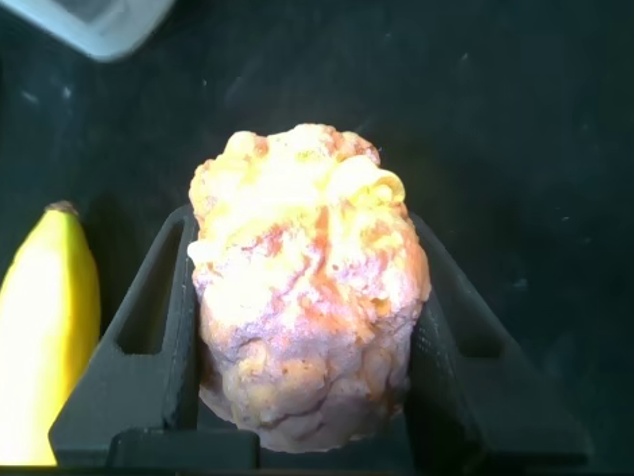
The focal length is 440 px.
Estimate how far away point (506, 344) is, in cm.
8.9
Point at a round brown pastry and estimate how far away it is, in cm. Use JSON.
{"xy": [310, 274], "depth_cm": 9.0}
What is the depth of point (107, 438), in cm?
7.1
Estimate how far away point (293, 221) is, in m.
0.094
